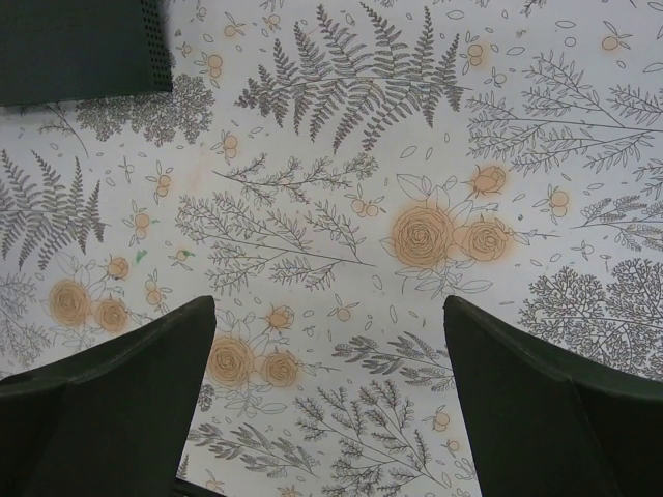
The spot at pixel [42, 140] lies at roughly 13 in from the camera.
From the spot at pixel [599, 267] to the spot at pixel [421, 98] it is 6 in.
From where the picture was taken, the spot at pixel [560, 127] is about 10 in away.
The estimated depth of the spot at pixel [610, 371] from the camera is 3 in.
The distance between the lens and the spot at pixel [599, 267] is 10 in.
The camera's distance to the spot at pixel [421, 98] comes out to 11 in.
